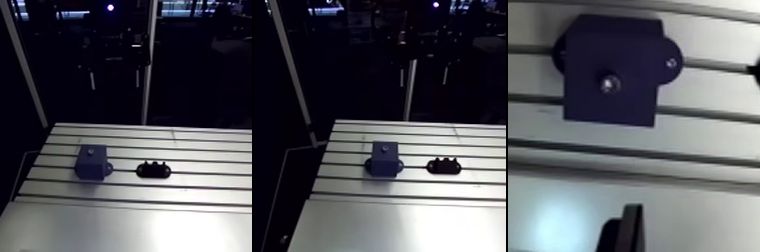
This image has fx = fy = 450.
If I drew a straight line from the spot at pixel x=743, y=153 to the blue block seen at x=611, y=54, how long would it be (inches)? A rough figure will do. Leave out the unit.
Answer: 7
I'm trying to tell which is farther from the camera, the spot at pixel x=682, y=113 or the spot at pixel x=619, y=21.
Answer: spot at pixel x=682, y=113
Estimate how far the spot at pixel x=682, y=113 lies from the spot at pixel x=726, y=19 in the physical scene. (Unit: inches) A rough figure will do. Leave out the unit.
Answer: 4
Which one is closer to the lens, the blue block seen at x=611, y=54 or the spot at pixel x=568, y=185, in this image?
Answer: blue block seen at x=611, y=54
